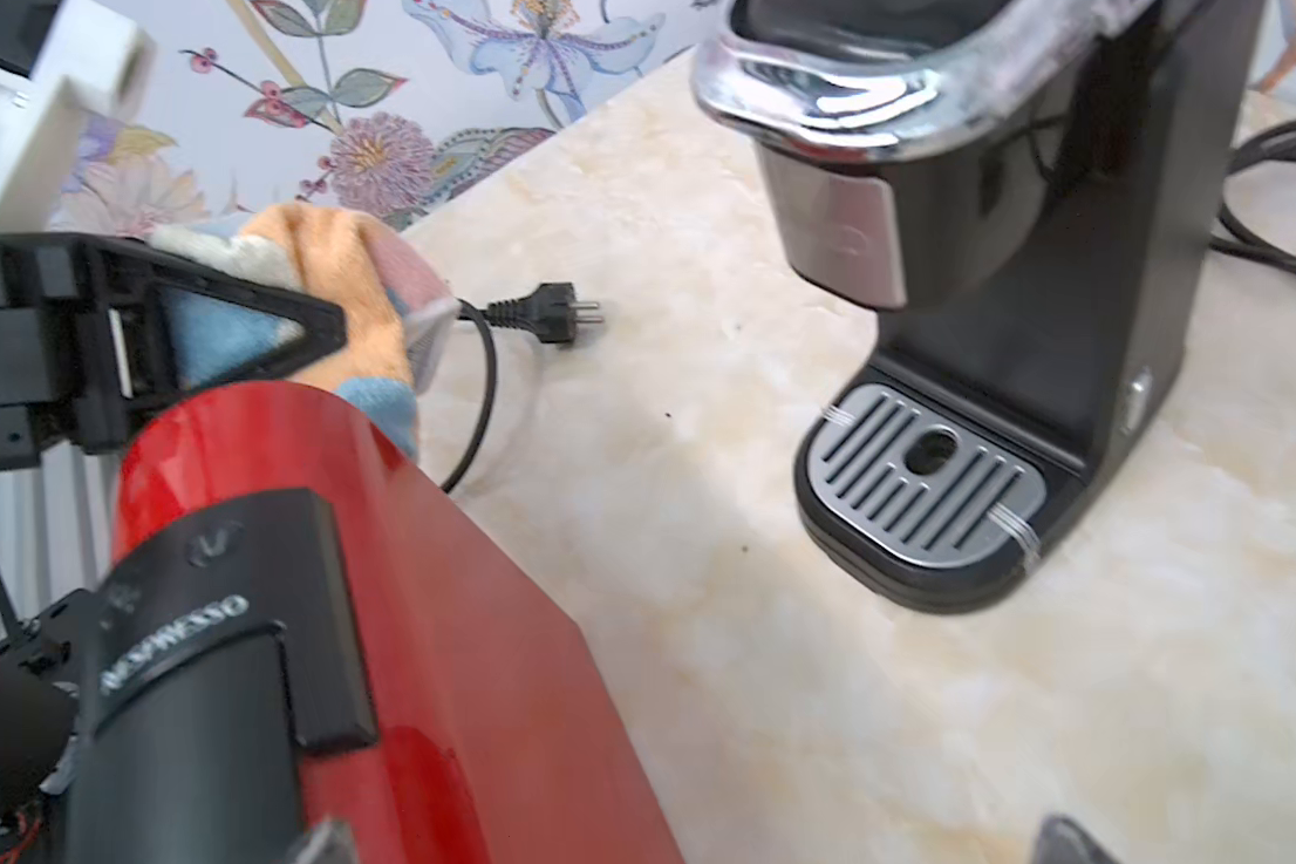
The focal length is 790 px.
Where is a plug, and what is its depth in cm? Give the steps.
Location: (547, 312)
Edge pixels: (483, 313), (601, 313)
Apparent span = 601 - 483 = 118 px
True span: about 7.5 cm
Distance from the camera = focal length * true span / apparent span = 790 * 7.5 / 118 = 50.2 cm
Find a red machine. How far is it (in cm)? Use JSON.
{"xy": [345, 668], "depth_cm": 16.8}
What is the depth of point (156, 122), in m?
0.582
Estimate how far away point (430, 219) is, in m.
0.652
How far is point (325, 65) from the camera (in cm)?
62.2
